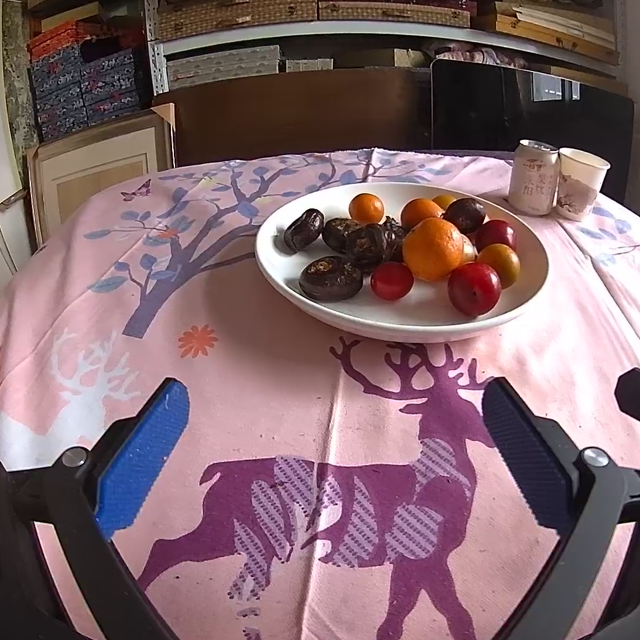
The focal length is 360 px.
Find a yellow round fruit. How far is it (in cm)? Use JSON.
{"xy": [500, 257], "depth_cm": 25.8}
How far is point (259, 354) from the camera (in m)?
0.24
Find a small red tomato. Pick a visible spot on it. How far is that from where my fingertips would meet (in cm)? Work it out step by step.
Where the fingertips would meet: pixel (334, 376), depth ≈ 13.1 cm
Small red tomato: pixel (393, 280), depth ≈ 25.9 cm
Ahead = object depth − fingertip depth = 25.9 − 13.1 = 12.8 cm
Right of the fingertips ≈ 4.3 cm
Down from the fingertips ≈ -3.6 cm
Straight-line distance = √(ahead² + right² + down²) = √(12.8² + 4.3² + (-3.6)²) = 14.0 cm
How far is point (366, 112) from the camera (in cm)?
110.1
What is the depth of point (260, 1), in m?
0.88
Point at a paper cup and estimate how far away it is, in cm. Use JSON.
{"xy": [581, 170], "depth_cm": 35.5}
